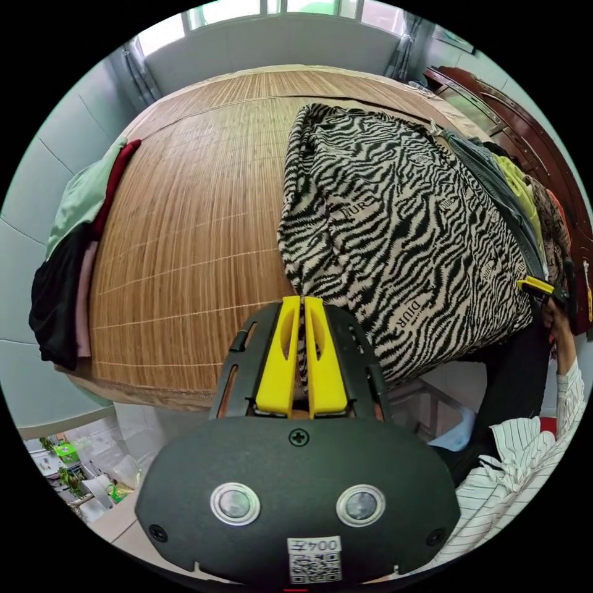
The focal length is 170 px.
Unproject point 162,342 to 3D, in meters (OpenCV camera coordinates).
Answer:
(-0.145, 0.042, 0.147)

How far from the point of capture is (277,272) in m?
0.17

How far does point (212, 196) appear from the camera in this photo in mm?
180

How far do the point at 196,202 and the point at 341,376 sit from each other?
0.24 meters

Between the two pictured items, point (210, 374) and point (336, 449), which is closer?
point (336, 449)

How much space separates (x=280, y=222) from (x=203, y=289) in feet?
0.35

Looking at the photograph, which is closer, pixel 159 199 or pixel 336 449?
pixel 336 449

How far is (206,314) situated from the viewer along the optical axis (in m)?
0.15

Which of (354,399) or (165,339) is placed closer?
(354,399)

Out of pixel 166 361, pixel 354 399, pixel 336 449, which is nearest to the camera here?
pixel 336 449

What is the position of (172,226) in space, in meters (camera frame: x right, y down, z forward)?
(-0.159, -0.095, 0.172)

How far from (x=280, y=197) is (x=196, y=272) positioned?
0.411 ft

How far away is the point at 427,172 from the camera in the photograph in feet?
0.68

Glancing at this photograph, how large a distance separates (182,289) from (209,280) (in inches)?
1.29

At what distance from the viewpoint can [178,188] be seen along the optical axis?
0.18 meters

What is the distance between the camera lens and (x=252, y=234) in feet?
0.56

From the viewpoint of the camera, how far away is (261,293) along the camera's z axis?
0.16 meters

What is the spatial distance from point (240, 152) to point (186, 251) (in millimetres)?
175

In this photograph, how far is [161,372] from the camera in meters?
0.14

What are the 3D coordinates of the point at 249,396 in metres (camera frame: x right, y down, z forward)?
(-0.020, 0.038, 0.064)

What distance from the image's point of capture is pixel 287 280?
6.58 inches

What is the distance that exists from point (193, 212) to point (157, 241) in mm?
59

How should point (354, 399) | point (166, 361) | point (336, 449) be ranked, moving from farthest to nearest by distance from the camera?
point (166, 361), point (354, 399), point (336, 449)
